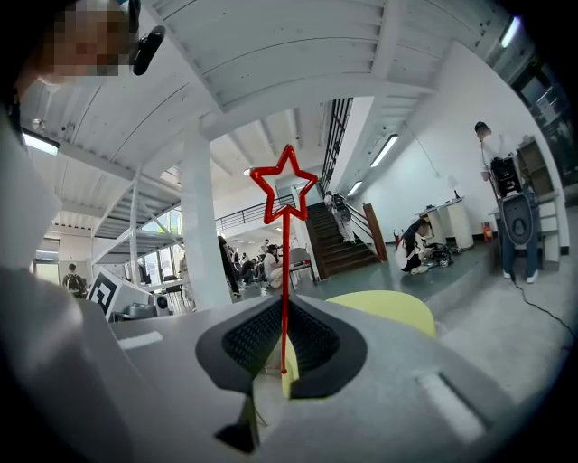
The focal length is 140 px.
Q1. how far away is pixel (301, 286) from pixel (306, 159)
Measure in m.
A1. Around 6.760 m.

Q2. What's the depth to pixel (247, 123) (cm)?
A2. Roughly 128.9 cm.

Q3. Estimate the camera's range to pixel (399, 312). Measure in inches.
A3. Looks like 15.6 in.

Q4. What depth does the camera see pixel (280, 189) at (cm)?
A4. Somewhere near 783.6 cm.

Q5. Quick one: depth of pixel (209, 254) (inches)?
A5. I'd estimate 39.9 in.

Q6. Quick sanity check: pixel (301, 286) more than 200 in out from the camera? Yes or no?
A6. No.

